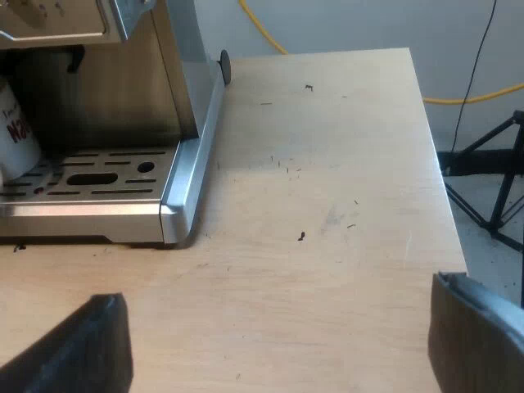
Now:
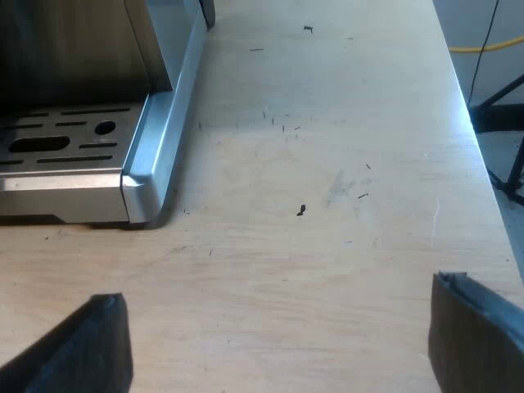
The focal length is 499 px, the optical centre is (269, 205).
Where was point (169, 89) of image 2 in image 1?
[196, 136]
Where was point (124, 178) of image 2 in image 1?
[162, 207]
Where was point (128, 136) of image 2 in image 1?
[164, 174]
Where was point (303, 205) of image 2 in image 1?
[303, 232]
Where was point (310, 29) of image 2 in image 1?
[311, 88]
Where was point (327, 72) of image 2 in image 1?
[324, 124]
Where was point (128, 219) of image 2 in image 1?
[163, 240]
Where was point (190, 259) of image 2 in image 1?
[211, 273]
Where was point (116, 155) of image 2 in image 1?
[156, 188]
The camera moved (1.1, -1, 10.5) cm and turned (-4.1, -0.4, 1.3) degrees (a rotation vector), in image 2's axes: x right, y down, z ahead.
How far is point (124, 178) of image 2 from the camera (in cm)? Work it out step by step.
In image 1: (162, 207)
Lens distortion: small
Corrected for the turn = (162, 207) rotated by (4.1, 0.4, -1.3) degrees = (165, 174)
Parallax in x = 165 − 124 = 41 px
Pixels from centre = 165 − 269 = -104 px
Depth = (focal length × move right − pixels from centre × move ahead) ÷ parallax = (499 × 1.1 − (-104) × 10.5) ÷ 41 = (548.9 − (-1092)) ÷ 41 = 1640.9 ÷ 41 = 40.0 cm
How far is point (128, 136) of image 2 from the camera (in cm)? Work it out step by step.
In image 1: (164, 174)
Lens distortion: small
Corrected for the turn = (164, 174) rotated by (4.1, 0.4, -1.3) degrees = (166, 140)
Parallax in x = 166 − 128 = 38 px
Pixels from centre = 166 − 269 = -103 px
Depth = (focal length × move right − pixels from centre × move ahead) ÷ parallax = (499 × 1.1 − (-103) × 10.5) ÷ 38 = (548.9 − (-1081.5)) ÷ 38 = 1630.4 ÷ 38 = 42.9 cm
